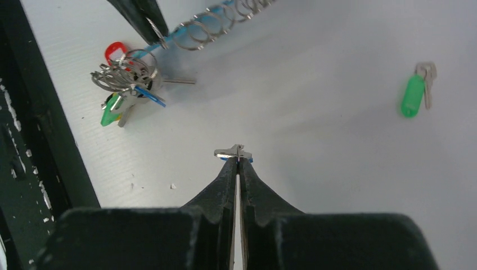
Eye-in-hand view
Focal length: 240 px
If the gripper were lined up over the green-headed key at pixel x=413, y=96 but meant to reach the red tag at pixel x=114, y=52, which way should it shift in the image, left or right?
left
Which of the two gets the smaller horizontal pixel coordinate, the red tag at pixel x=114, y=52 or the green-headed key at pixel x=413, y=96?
the red tag
